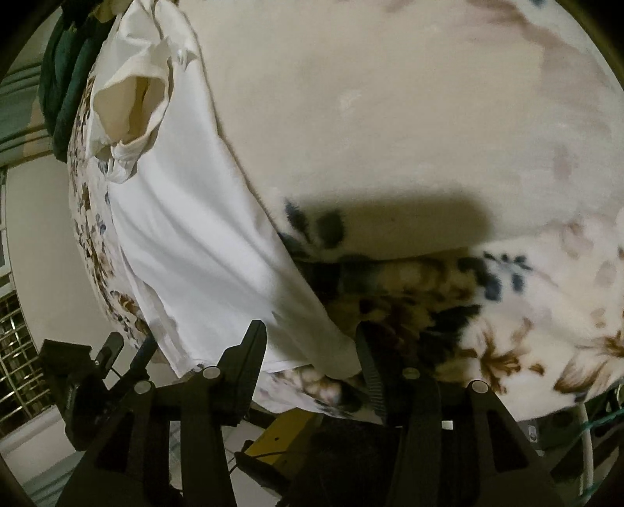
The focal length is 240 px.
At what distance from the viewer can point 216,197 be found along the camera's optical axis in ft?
0.383

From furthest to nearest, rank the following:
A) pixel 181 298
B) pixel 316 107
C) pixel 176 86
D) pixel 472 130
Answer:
pixel 181 298
pixel 176 86
pixel 316 107
pixel 472 130

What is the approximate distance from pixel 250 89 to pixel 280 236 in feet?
0.228

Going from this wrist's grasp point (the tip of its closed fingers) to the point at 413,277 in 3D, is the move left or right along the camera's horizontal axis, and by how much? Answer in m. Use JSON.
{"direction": "right", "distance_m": 0.042}

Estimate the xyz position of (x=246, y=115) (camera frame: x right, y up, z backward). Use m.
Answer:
(-0.028, 0.065, -0.086)

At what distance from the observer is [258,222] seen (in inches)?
4.29

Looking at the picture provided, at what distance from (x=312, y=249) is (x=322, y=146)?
0.151 ft

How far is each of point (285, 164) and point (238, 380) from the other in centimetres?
8.4

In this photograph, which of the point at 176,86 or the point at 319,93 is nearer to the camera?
the point at 319,93

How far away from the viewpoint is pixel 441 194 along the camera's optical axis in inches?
2.79

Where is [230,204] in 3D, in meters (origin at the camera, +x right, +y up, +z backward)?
(-0.040, 0.031, -0.113)

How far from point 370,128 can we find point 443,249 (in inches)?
2.07

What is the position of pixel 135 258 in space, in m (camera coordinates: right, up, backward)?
(-0.178, 0.008, -0.197)

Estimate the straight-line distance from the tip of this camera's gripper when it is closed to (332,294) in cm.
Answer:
2.7

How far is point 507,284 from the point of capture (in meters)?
0.075

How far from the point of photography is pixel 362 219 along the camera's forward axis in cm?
9.0

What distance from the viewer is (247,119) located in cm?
8.7

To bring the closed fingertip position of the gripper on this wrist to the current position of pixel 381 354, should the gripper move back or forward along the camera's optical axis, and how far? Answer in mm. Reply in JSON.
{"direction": "back", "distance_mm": 41}

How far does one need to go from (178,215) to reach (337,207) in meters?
0.106

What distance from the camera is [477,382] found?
67 millimetres

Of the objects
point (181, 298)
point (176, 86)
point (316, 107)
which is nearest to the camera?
point (316, 107)

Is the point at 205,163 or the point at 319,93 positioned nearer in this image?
the point at 319,93

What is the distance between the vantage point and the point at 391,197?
80 mm

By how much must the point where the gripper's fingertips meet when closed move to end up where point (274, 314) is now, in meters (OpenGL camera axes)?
(-0.021, 0.009, -0.005)

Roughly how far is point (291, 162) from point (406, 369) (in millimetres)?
91

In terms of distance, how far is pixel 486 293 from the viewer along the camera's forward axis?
0.270 ft

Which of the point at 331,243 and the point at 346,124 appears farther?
the point at 331,243
